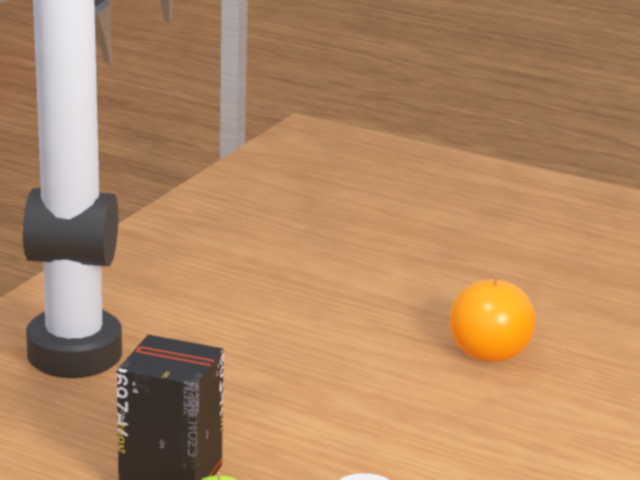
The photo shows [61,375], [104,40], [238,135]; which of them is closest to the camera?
[61,375]

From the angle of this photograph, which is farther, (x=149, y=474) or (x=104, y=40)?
(x=104, y=40)

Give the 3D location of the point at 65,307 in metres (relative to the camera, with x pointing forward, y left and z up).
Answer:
(1.701, 0.239, -0.064)

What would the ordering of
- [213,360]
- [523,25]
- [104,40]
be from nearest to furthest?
[213,360] → [104,40] → [523,25]

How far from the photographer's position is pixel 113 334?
1726 millimetres

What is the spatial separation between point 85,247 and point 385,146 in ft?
2.267

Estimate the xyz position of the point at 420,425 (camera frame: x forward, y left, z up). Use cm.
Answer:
(165.9, -9.2, -17.0)

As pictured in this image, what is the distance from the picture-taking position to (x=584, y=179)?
86.59 inches

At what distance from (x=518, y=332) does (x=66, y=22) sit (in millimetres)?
522

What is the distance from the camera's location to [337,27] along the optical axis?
16.392 ft

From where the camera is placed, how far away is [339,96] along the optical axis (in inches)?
177.33

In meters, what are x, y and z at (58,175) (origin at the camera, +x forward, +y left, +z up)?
(1.643, 0.238, 0.059)

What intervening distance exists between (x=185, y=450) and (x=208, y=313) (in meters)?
0.354

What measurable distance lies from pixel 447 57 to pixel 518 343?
122.69 inches

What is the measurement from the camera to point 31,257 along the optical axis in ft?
5.518

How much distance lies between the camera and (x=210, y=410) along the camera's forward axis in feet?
5.007

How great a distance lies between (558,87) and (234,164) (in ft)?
8.312

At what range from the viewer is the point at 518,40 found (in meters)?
4.947

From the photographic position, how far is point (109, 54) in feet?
6.348

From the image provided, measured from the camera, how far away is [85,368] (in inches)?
67.31

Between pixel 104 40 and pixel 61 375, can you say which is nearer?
pixel 61 375

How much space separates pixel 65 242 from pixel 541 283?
0.546 metres

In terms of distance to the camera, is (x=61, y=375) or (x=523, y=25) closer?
(x=61, y=375)
